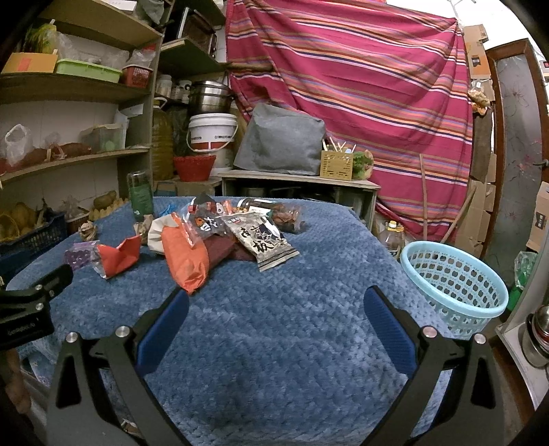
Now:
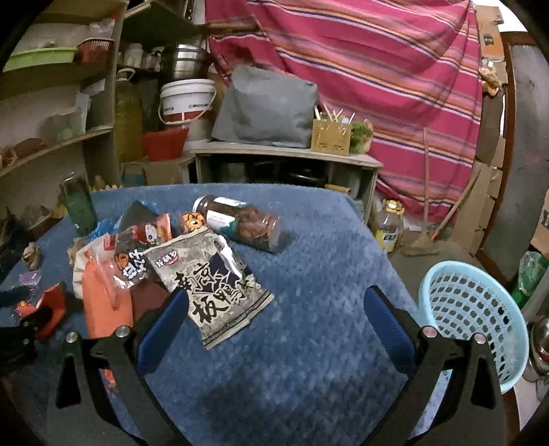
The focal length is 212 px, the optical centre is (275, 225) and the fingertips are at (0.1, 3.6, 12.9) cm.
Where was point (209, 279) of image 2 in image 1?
[260, 234]
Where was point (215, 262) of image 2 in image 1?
[262, 227]
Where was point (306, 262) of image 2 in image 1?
[320, 236]
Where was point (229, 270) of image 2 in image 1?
[271, 233]
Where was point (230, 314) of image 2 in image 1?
[275, 251]
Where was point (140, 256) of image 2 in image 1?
[212, 220]
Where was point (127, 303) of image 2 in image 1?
[202, 246]
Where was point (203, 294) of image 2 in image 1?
[258, 239]
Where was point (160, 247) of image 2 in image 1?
[227, 215]
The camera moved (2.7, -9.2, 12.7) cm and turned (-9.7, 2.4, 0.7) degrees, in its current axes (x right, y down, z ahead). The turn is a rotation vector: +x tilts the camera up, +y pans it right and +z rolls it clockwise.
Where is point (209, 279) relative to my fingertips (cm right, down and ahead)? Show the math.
In image 1: (260, 234)
Lens distortion: small
Corrected for the turn = (260, 234) rotated by (9.7, -2.4, -0.7) degrees = (251, 198)
Shift in y = 198 - 279 = -81 px
Pixels from centre = 198 - 225 = -27 px
Depth = (focal length · move down - pixels from centre · move ahead) / shift = (212 · (-9.2) - (-27) · 12.7) / (-81) = (-1950.4 - (-342.9)) / (-81) = -1607.5 / (-81) = 19.8 cm
Right of the camera ≈ -6.5 cm
Down from the camera ≈ 5.3 cm
From the fingertips = (right, down, depth) - fingertips = (-6.5, 5.3, 19.8) - (0.1, 3.6, 12.9) = (-6.6, 1.7, 6.9) cm
Is that point where the fingertips would close? no
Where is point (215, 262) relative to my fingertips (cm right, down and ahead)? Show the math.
In image 1: (262, 227)
Lens distortion: small
Corrected for the turn = (262, 227) rotated by (9.7, -2.4, -0.7) degrees = (253, 191)
Shift in y = 191 - 262 = -71 px
Pixels from centre = 191 - 225 = -34 px
Depth = (focal length · move down - pixels from centre · move ahead) / shift = (212 · (-9.2) - (-34) · 12.7) / (-71) = (-1950.4 - (-431.8)) / (-71) = -1518.6 / (-71) = 21.4 cm
Right of the camera ≈ -6.3 cm
Down from the camera ≈ 3.9 cm
From the fingertips = (right, down, depth) - fingertips = (-6.3, 3.9, 21.4) - (0.1, 3.6, 12.9) = (-6.4, 0.3, 8.5) cm
Is that point where the fingertips would close? no
